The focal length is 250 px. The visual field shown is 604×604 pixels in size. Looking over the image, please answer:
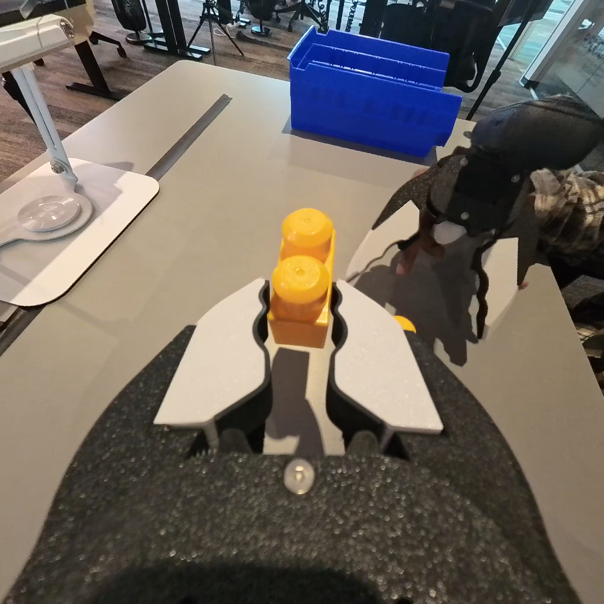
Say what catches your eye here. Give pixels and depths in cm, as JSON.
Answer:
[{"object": "plaid sleeve", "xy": [568, 209], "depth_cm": 29.4}, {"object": "dark strip", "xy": [192, 134], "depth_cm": 44.3}, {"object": "grey table", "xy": [212, 183], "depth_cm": 38.0}, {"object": "blue bin", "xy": [369, 98], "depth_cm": 41.4}, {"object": "yellow two-stud block", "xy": [302, 294], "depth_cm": 10.9}]

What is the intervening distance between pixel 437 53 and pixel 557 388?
62.3cm

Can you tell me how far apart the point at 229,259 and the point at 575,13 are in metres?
4.416

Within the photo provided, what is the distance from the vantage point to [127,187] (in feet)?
1.147

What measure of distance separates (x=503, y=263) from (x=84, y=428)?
0.372 metres

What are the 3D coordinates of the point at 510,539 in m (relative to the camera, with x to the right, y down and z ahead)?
(0.037, 0.043, 0.045)

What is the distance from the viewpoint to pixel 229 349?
83 millimetres

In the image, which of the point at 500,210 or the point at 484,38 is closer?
the point at 500,210

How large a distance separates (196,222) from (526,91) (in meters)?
4.397

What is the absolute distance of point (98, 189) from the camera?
1.125 ft

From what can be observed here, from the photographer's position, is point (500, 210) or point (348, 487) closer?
point (348, 487)

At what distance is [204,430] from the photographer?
0.062 m

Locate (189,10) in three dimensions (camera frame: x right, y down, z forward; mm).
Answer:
(-1386, -3582, 3114)

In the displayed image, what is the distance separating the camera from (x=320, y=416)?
0.227 metres

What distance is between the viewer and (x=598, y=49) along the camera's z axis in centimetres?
242.4

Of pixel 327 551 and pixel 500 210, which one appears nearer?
pixel 327 551

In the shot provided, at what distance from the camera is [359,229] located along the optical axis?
361 mm

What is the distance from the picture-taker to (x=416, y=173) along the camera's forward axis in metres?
0.342
